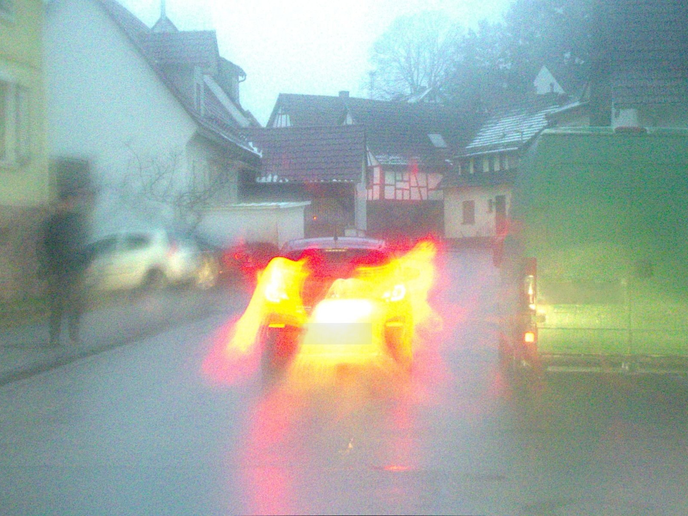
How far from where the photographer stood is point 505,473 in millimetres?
9447

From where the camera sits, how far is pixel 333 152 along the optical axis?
5970 centimetres

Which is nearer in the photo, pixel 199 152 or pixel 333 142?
pixel 199 152

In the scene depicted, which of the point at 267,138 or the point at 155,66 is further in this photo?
the point at 267,138

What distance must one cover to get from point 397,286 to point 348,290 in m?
0.50

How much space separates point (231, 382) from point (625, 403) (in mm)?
4108

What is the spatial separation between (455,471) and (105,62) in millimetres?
39215

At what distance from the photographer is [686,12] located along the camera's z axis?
3717 centimetres

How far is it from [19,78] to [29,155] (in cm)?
149

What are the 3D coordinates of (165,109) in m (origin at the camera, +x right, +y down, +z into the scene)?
(-5.67, -4.71, 46.89)

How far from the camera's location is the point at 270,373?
48.4ft

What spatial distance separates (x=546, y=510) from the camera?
26.7 ft

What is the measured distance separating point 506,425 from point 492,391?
142cm

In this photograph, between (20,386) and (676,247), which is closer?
(676,247)

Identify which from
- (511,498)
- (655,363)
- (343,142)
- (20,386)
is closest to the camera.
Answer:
(511,498)

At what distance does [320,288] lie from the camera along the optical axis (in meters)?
14.8

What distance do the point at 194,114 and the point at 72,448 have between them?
37.0 metres

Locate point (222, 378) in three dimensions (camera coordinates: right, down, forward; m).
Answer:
(-1.22, 1.20, 14.80)

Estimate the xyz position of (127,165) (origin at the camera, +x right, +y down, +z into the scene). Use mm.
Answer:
(-6898, -2938, 47017)

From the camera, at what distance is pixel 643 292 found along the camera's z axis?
12837mm

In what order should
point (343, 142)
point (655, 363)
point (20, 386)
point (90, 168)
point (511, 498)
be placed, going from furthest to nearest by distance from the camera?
1. point (343, 142)
2. point (90, 168)
3. point (20, 386)
4. point (655, 363)
5. point (511, 498)

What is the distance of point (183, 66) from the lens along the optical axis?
48.5 metres

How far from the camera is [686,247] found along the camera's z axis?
12.8m
